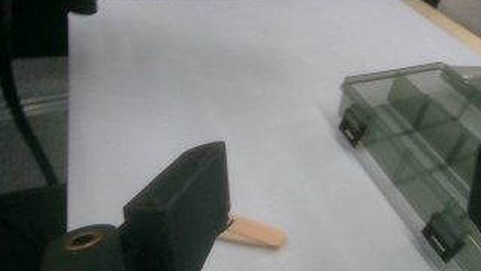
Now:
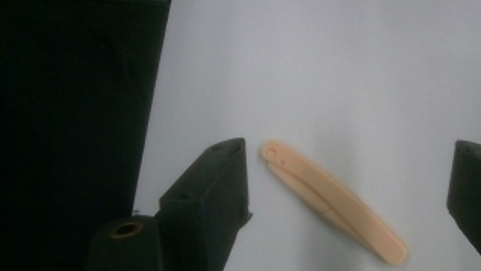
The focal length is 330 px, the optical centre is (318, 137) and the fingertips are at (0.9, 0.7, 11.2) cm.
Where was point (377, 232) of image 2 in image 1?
[256, 228]
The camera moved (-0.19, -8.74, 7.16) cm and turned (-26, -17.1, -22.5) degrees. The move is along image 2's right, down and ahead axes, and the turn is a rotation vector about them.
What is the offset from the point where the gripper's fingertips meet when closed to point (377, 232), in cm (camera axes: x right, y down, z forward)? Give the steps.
Match in image 1: (256, 228)
Lens distortion: small
Without the rotation = (256, 228) rotated by (26, 17.1, 22.5) degrees = (355, 67)
Parallax in y = 67 - 232 = -165 px
Pixels from centre = 67 - 137 = -70 px
Depth = (focal length * move down - pixels from centre * move ahead) / parallax = (330 * (-8.74) - (-70) * 7.16) / (-165) = (-2884.2 - (-501.2)) / (-165) = -2383 / (-165) = 14.4 cm
Right of the camera = (x - centre x) * depth / focal length = (377 - 318) * 14.4 / 330 = 2.6 cm
Down from the camera = (y - centre y) * depth / focal length = (232 - 137) * 14.4 / 330 = 4.1 cm
From the fingertips = (right, down, depth) - fingertips = (2.6, 4.1, 14.4) - (0.9, 0.7, 11.2) = (1.7, 3.4, 3.2) cm
Would the fingertips close on that exact spot? no
